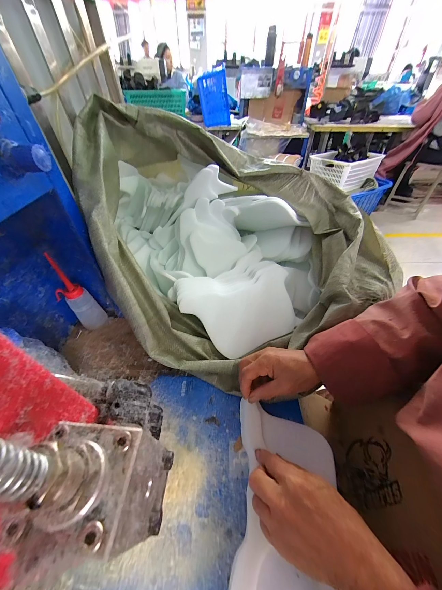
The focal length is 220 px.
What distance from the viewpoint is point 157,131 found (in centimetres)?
49.4

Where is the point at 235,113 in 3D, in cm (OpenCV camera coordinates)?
(14.5, -181.7, 220.9)

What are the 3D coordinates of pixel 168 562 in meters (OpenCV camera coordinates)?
(-0.062, 0.319, 0.263)

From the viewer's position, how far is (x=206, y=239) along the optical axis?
51.6 centimetres

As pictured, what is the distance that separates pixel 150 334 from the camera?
375 millimetres

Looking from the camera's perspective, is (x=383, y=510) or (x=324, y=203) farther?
(x=324, y=203)

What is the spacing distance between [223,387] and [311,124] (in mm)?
2577

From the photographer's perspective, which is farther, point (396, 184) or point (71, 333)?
point (396, 184)

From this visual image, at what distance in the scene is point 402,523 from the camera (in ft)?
0.914

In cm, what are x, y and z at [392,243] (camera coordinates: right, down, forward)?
(144.2, -43.6, 185.7)

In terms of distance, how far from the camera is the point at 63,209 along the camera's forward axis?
0.343 m

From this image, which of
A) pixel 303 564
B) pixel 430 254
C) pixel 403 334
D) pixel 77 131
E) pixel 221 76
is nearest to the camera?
pixel 303 564

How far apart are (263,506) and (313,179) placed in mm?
628

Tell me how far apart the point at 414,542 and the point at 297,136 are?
253.0 cm

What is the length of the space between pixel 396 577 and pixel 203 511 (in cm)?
21.0

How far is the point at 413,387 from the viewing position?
1.076 ft

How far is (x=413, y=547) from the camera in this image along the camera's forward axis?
0.861ft

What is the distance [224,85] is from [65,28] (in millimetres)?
1956

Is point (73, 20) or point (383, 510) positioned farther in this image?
point (73, 20)

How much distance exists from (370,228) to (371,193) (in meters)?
1.656

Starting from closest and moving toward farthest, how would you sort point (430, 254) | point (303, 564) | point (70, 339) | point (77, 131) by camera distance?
point (303, 564), point (77, 131), point (70, 339), point (430, 254)

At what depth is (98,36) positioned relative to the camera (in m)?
0.611

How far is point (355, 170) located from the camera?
1.706 m
